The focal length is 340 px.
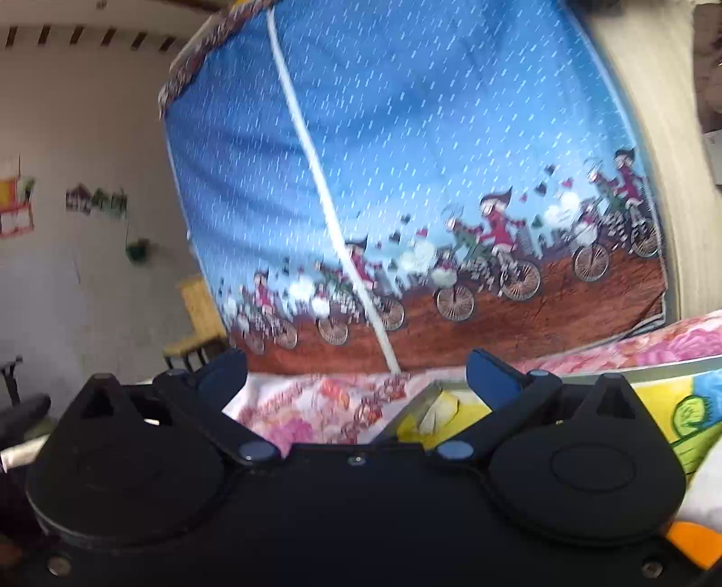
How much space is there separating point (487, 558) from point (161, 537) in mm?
52

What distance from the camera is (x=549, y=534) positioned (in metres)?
0.040

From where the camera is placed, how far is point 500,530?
43mm

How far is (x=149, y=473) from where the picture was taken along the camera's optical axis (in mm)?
49

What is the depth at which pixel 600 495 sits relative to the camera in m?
0.043

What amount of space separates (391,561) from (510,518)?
2.2 cm

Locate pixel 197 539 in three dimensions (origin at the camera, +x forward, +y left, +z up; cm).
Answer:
(3.9, 2.8, -3.9)

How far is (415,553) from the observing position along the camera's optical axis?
41 mm

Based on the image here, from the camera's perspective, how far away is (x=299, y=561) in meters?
0.039

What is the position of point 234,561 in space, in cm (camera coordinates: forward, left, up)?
(3.7, 2.0, -4.0)

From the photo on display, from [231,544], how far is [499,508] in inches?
1.78

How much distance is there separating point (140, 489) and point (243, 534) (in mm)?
23

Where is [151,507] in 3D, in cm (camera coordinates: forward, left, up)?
(4.2, 3.8, -3.7)

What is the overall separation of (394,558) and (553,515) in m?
0.028

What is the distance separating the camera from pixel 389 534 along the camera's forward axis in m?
0.044

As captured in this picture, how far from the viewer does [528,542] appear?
0.130 feet

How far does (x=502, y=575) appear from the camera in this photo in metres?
0.035
